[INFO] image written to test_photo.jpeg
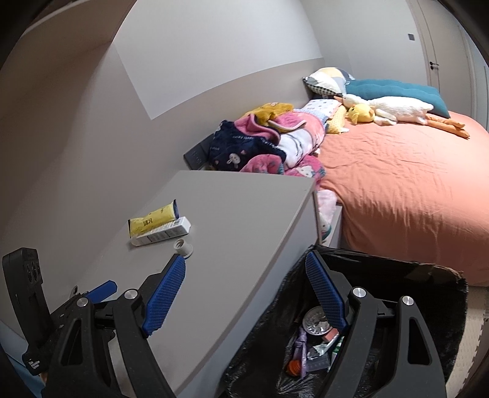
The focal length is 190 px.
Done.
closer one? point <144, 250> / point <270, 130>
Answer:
Point <144, 250>
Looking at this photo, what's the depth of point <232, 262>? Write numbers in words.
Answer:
Twenty-eight centimetres
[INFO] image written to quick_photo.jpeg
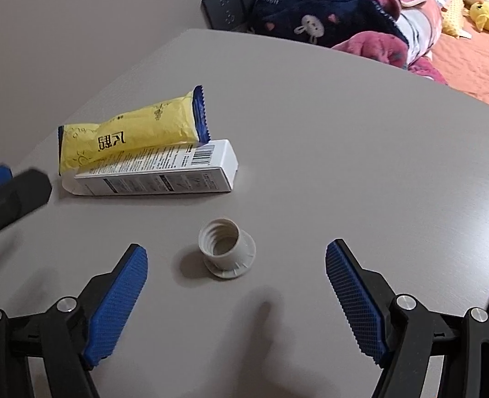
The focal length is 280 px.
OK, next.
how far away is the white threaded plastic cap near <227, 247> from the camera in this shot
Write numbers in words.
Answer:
Sixteen centimetres
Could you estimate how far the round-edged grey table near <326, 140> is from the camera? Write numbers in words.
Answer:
Twenty centimetres
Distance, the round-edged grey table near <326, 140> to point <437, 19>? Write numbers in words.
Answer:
Seventy-five centimetres
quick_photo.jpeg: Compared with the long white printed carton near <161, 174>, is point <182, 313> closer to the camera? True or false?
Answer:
True
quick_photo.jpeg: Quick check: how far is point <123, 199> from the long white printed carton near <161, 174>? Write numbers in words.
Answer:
Five centimetres
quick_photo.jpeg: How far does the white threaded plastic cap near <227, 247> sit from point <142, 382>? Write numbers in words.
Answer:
Ten centimetres
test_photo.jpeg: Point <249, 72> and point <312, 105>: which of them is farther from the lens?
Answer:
Point <312, 105>
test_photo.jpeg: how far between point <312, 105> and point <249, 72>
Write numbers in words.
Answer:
Sixty-nine centimetres
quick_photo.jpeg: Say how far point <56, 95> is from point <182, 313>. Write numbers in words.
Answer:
Thirty-five centimetres
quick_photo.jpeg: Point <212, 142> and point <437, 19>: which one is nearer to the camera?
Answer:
Point <212, 142>
